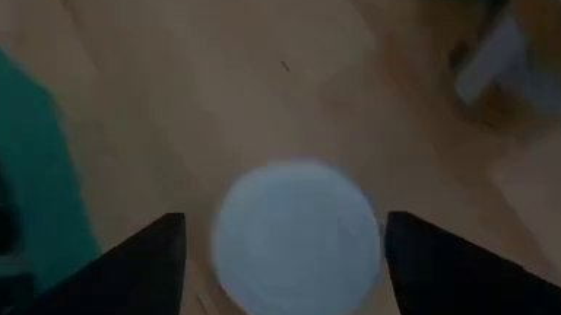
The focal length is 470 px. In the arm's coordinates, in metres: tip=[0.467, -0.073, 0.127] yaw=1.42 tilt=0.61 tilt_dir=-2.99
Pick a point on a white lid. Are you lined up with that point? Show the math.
White lid: at (297, 244)
Spot straight below the gripper: (298, 239)
Offset right in the image ~ 0.000 m
Offset up in the image ~ -0.001 m
Image right, in the arm's axes = (cos(yaw), sin(yaw)) = (cos(1.42), sin(1.42)) = (0.150, 0.989)
Image up, in the arm's axes = (-sin(yaw), cos(yaw)) = (-0.989, 0.150)
Move = offset right * image right + offset up * image up = 0.000 * (0.150, 0.989) + (-0.001) * (-0.989, 0.150) = (0.001, 0.000) m
New position = tip + move = (0.467, -0.073) + (0.001, 0.000) = (0.468, -0.073) m
Distance to move = sqrt(0.001**2 + 0.000**2) = 0.001 m
Lined up (within 0.02 m)? 0.001 < 0.02, so yes
